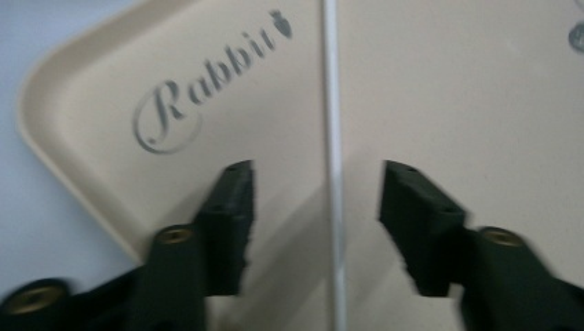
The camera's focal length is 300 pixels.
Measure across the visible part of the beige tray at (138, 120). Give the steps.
True size ≈ 10.6 cm
Edge pixels: (52, 169), (324, 162)
Size in the image = √((324 - 52)² + (169 - 162)²) = 272 px
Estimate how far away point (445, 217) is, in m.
0.07
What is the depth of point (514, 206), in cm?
13.6
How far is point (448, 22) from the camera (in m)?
0.18
